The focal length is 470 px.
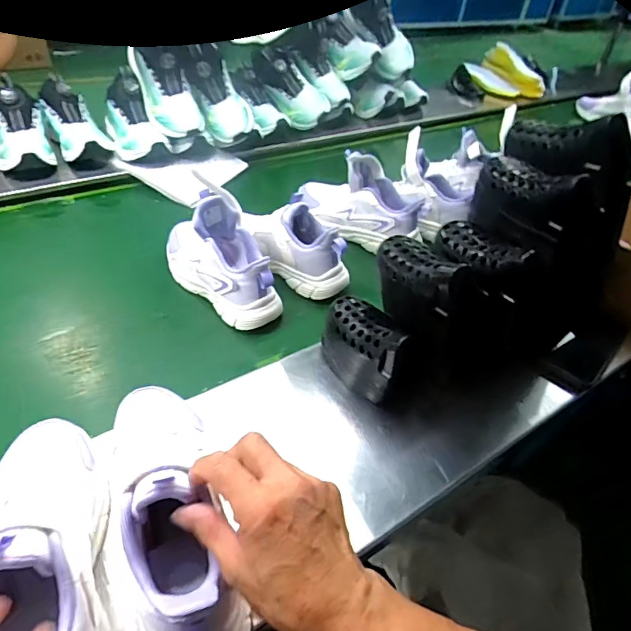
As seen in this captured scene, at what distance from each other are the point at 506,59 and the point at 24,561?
1631 mm

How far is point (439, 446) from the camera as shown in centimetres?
55.5

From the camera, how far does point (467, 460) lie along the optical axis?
0.543 meters

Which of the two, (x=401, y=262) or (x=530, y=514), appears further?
(x=530, y=514)

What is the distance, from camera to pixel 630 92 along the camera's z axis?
4.263 ft

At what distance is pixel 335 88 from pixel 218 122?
1.053 ft

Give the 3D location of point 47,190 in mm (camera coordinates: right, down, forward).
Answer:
(-486, -226, 844)

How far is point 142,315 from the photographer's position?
647mm

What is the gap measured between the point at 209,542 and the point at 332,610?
9.0 cm

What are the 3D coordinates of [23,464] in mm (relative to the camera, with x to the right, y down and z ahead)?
(-251, 128, 401)

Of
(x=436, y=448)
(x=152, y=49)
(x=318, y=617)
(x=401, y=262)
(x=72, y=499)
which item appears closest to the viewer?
(x=318, y=617)

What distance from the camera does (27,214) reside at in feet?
2.702

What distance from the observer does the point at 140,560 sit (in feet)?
1.026

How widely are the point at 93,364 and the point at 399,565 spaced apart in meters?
0.678

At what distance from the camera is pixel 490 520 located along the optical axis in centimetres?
106.5

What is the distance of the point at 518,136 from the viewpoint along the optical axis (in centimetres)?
59.5

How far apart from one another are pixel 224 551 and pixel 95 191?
2.538 feet

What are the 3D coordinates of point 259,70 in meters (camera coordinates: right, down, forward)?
(-0.122, -0.530, 1.008)

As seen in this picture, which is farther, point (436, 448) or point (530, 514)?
point (530, 514)

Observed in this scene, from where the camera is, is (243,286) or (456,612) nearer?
(243,286)

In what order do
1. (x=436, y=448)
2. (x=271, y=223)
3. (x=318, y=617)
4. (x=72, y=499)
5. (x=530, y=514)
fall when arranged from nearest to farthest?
(x=318, y=617) < (x=72, y=499) < (x=436, y=448) < (x=271, y=223) < (x=530, y=514)

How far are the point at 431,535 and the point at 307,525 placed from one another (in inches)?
32.43

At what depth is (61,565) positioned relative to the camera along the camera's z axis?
298 mm
